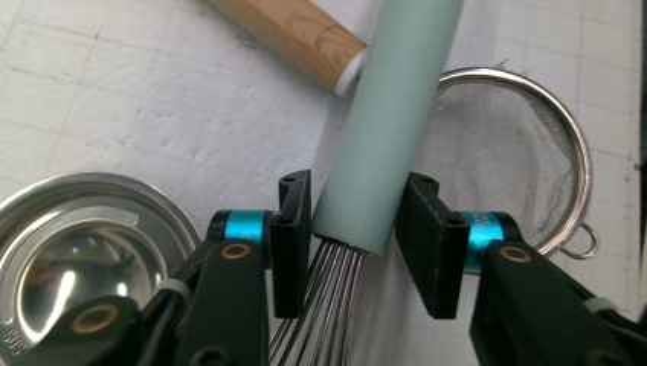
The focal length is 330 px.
> What's the distance from my viewpoint to the wooden handle at (295, 35)? I need it in centimeters.
11.2 cm
> From where this photo was taken, how far away is the whisk at (392, 115)? I need it in centimeters.
8.2 cm
> Pick the nearer of pixel (273, 96) and the steel ladle at (69, 235).
The steel ladle at (69, 235)
> How distant is the wooden handle at (295, 35) from pixel (156, 107)? I need it in centimeters.
5.7 cm
> Give me the range from the camera to pixel (518, 55). I need it in centimeters.
13.6 cm
> Estimate how far from the lens pixel (130, 168) is. I need it in centimeters.
11.6 cm
> What's the range from the camera to pixel (313, 90)? I need it in centimeters.
12.7 cm
